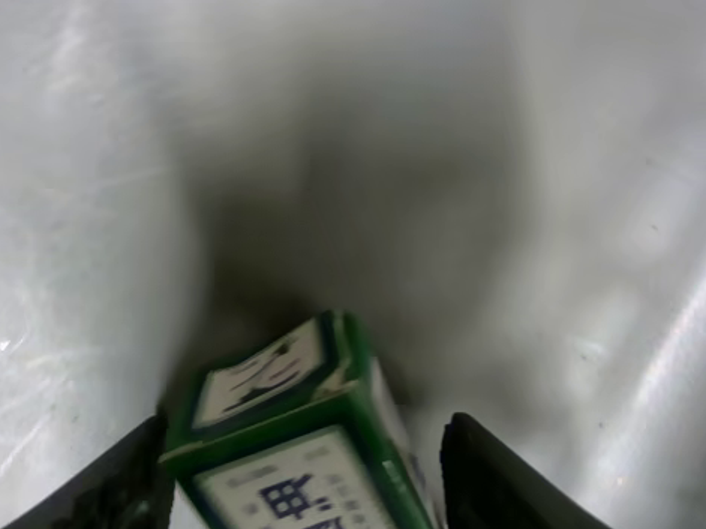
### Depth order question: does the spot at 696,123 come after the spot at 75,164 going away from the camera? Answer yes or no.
yes

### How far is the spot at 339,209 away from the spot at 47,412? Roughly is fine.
3 inches

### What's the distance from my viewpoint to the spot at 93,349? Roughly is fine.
3 inches

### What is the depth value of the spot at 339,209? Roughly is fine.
4 inches

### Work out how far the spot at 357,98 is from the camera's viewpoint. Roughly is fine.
3 inches

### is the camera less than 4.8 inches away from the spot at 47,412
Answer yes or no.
yes

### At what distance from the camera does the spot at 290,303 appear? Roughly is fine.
4 inches

